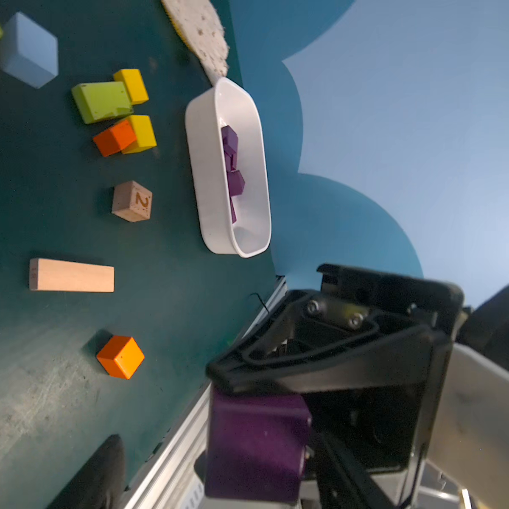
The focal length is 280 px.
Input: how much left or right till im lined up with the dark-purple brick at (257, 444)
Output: right by 12 millimetres
